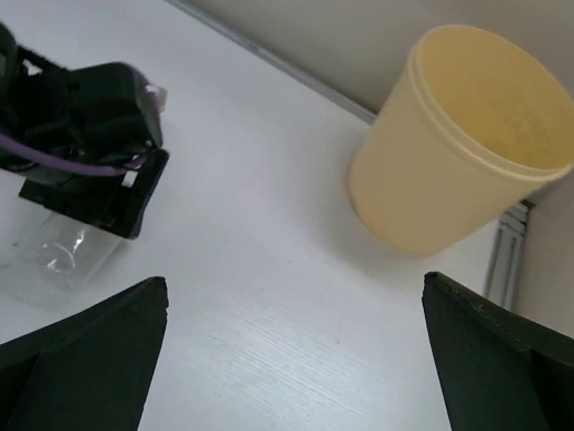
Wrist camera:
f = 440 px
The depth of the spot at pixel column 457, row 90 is 62.6 cm.
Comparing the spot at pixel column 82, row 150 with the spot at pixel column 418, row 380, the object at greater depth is the spot at pixel column 418, row 380.
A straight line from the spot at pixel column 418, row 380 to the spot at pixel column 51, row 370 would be 55.7 cm long.
